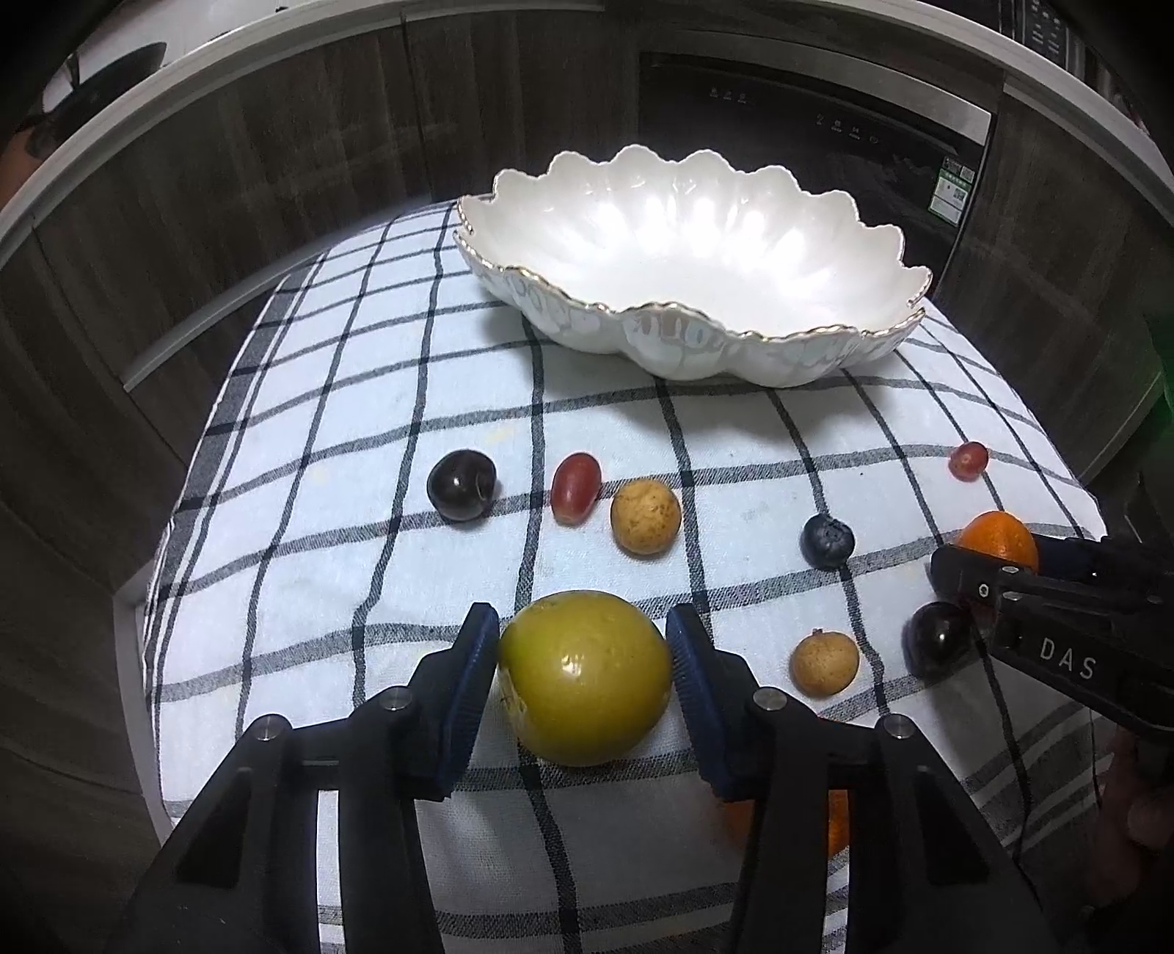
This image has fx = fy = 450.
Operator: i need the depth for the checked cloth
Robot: About 196 millimetres.
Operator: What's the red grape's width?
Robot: About 19 millimetres.
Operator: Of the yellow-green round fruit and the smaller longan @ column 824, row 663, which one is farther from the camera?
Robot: The smaller longan.
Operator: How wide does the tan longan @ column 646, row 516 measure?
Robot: About 25 millimetres.
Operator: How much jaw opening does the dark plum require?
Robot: About 28 millimetres.
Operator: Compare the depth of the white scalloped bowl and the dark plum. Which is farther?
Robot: The dark plum.
